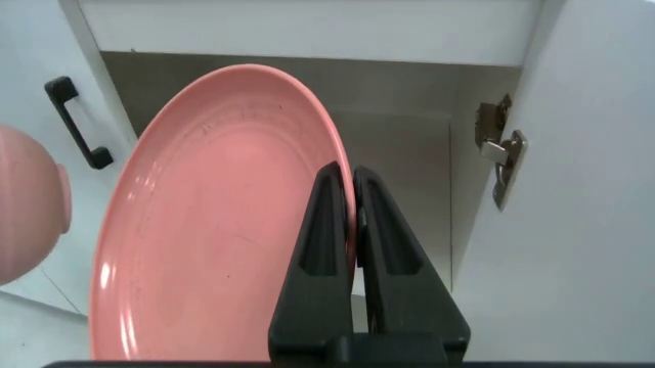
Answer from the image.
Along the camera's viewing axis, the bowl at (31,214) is 254 millimeters out.
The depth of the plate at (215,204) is 171 millimeters.
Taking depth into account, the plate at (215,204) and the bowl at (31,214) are 190 millimeters apart.
